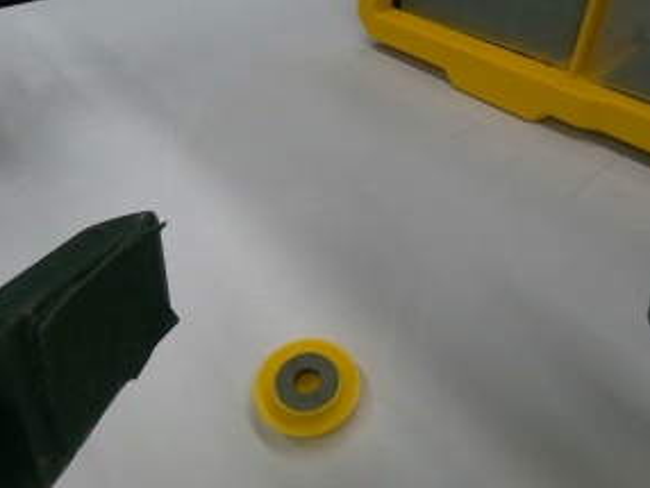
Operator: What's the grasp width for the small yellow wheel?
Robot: 29 mm
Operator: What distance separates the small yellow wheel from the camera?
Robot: 142 mm
